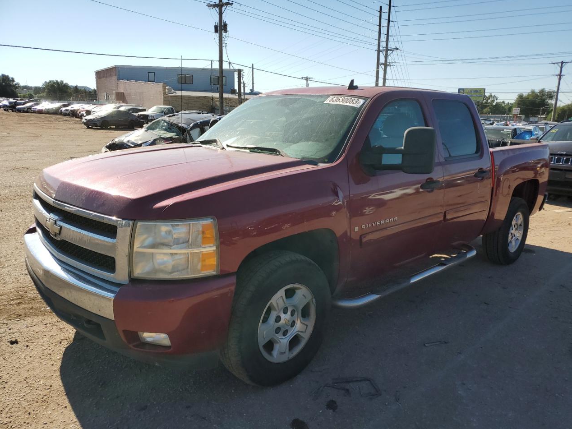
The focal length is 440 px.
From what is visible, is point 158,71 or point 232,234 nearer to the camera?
point 232,234

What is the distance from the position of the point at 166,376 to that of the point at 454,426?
180 cm

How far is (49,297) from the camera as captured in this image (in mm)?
2702

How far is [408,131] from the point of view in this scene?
2.93m

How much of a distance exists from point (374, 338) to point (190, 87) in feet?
205

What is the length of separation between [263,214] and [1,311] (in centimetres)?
262

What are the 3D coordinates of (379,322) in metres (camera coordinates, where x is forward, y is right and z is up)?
(3.74, 0.80, -0.93)

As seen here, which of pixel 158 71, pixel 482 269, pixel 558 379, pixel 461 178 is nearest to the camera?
pixel 558 379

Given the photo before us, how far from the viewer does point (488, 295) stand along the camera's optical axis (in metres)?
4.39

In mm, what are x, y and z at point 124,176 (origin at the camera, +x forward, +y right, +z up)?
(2627, -974, 231)

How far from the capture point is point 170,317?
87.1 inches

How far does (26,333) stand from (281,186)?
7.65 feet

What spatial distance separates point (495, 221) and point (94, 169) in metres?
4.00

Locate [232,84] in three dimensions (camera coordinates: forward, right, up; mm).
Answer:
(63514, -7716, 18918)

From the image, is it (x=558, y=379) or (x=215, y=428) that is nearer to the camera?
(x=215, y=428)

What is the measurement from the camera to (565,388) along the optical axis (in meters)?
2.90

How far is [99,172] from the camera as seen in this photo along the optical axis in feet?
9.05

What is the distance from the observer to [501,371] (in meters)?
3.08

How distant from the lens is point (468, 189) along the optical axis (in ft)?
13.5

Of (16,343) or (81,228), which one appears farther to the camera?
(16,343)

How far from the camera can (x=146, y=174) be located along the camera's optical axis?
264 cm

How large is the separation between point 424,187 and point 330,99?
1.06m

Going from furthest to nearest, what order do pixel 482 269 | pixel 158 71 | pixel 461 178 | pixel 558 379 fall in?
pixel 158 71
pixel 482 269
pixel 461 178
pixel 558 379
